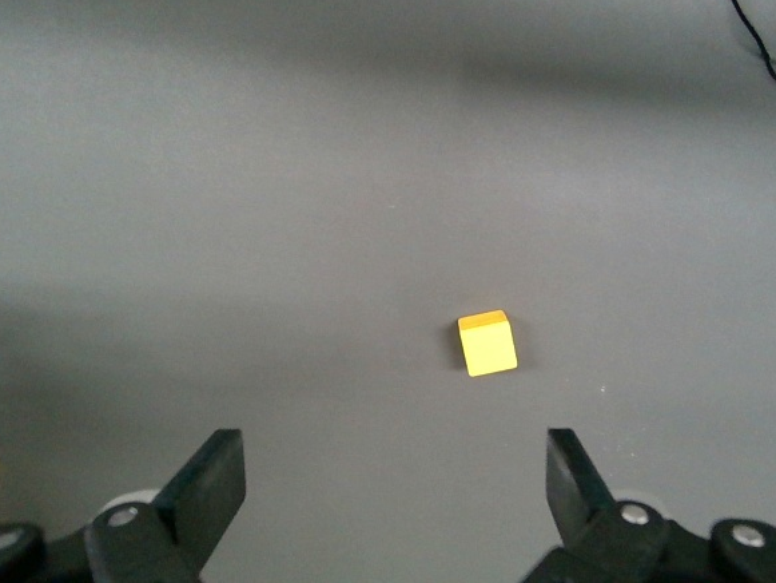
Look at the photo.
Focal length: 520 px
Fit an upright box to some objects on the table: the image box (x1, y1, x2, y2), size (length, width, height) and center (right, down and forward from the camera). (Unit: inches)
yellow cube: [458, 310, 517, 377], [2.1, 2.0, 2.0], [4.0, 2.0, 21.3] in

